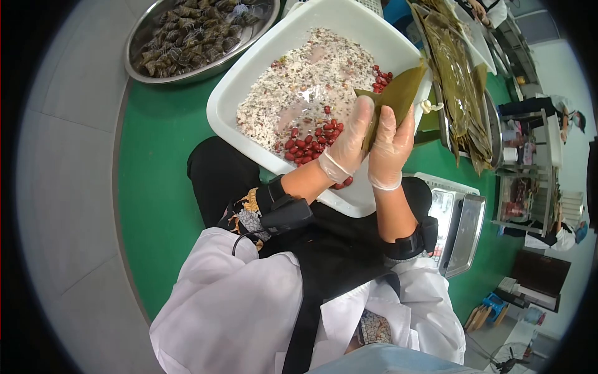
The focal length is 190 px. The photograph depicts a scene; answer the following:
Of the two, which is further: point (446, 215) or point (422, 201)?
point (446, 215)

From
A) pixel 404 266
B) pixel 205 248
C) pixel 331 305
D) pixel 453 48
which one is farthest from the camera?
pixel 453 48

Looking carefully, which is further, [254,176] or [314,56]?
[314,56]

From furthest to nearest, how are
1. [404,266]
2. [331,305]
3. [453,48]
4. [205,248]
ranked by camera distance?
[453,48] > [404,266] > [205,248] > [331,305]

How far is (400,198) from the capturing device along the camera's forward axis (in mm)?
286

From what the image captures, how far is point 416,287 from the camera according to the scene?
0.24 meters

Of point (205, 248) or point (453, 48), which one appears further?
point (453, 48)

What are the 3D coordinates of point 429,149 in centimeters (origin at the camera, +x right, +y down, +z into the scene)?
(71.4, -21.6, 98.0)

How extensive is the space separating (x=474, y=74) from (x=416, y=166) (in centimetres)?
66.6

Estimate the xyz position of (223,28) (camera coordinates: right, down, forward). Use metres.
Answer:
(-0.428, -0.769, 0.628)

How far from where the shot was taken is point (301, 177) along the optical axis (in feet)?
0.89

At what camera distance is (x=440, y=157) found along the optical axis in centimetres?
104.8

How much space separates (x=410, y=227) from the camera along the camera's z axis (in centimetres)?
29.5

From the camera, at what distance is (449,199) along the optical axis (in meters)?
0.55

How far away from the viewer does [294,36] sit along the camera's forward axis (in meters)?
0.39

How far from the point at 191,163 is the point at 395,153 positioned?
1.146 ft

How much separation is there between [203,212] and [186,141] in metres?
0.55

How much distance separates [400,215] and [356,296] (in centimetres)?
15.7

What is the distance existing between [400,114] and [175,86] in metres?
0.92

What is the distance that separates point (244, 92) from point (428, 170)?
116.8 cm

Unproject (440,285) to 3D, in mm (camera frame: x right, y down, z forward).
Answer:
(219, 169, 234)

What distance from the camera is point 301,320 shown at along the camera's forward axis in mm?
173

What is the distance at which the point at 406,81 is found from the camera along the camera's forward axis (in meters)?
0.18
